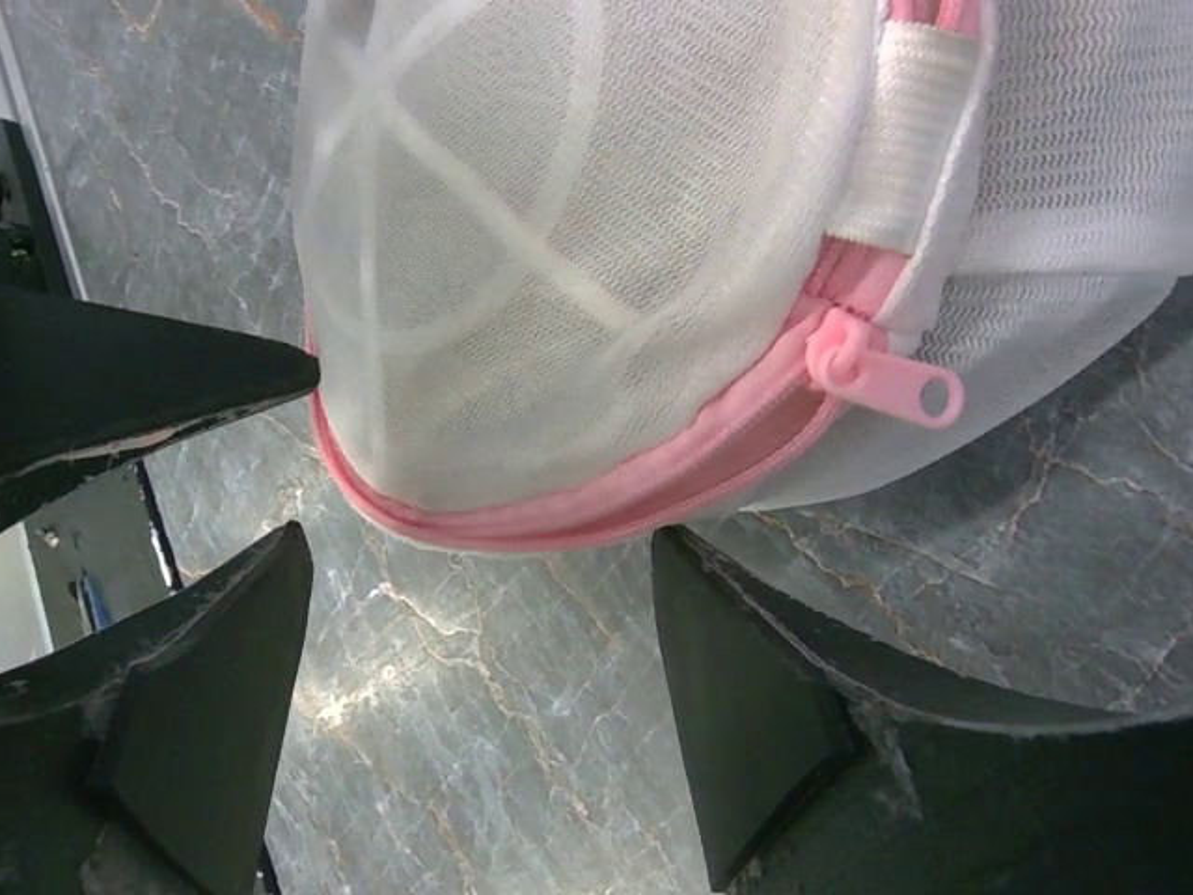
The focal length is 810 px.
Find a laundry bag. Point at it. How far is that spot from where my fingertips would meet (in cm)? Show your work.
Where the fingertips would meet: at (479, 541), depth ≈ 15.0 cm
Laundry bag: at (720, 241), depth ≈ 10.7 cm
Forward = object depth - fingertip depth = 10.7 - 15.0 = -4.3 cm
Right of the fingertips ≈ 3.3 cm
Down from the fingertips ≈ -4.5 cm
Distance = sqrt(forward^2 + right^2 + down^2) = sqrt((-4.3)^2 + 3.3^2 + (-4.5)^2) = 7.0 cm
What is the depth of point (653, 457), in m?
0.123
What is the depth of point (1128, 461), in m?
0.131
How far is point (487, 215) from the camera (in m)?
0.126
